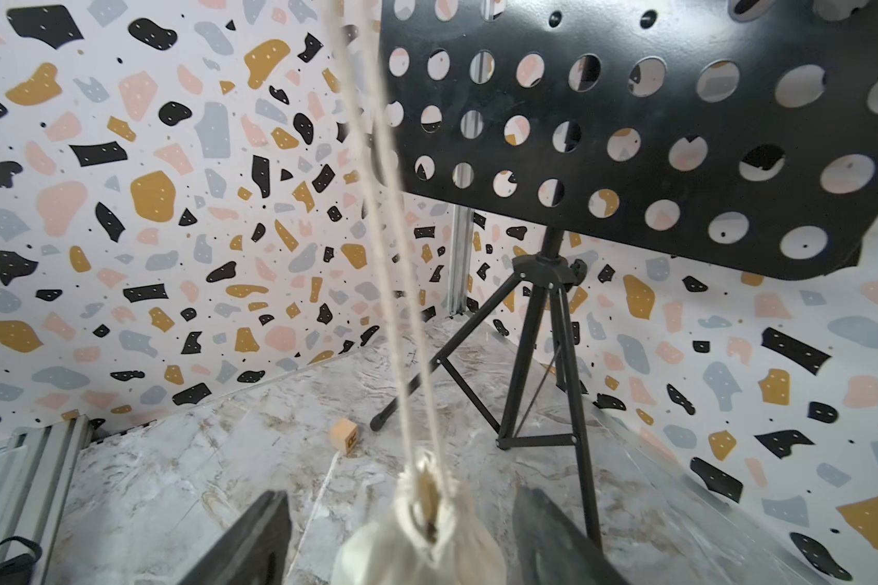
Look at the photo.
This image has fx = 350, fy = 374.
the wooden cube fingertip range: 416 millimetres.
